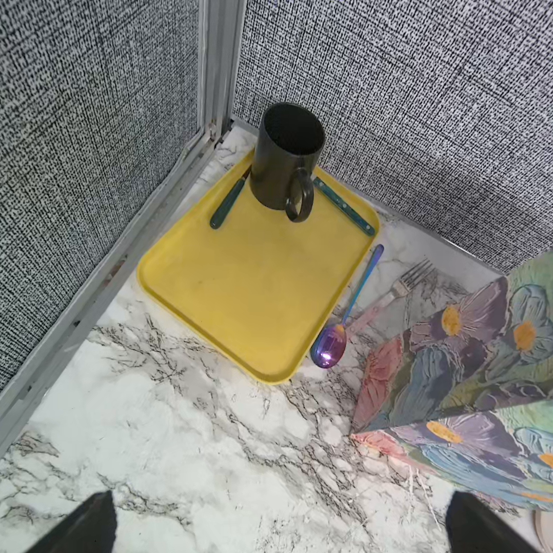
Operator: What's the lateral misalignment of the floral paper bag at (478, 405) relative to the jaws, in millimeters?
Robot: Right: 134 millimeters.
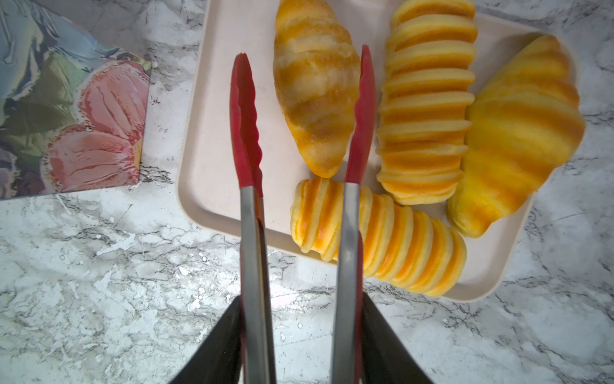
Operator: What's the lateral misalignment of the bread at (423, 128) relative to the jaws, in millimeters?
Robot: Right: 88 millimeters.
